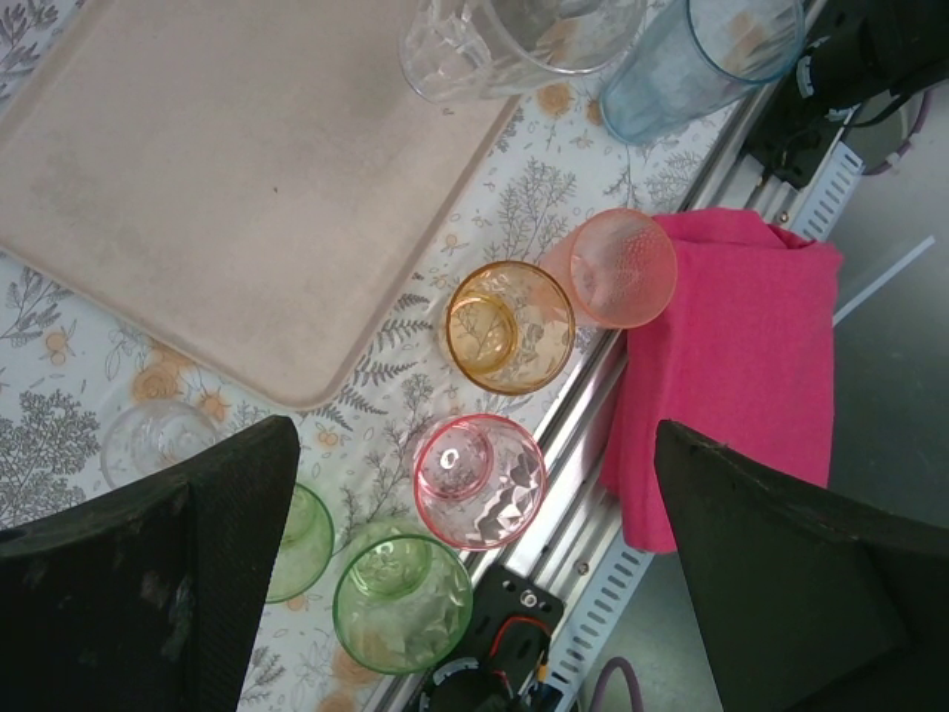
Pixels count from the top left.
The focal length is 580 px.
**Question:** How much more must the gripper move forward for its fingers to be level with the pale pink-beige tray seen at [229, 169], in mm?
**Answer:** 274 millimeters

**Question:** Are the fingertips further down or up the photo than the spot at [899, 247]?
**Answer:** down

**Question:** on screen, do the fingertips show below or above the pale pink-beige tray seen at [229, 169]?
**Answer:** below

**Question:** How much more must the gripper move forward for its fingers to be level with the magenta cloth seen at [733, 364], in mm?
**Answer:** 202 millimeters

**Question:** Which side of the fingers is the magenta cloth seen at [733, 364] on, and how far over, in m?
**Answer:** right 0.198 meters

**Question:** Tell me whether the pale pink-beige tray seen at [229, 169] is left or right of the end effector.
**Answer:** left

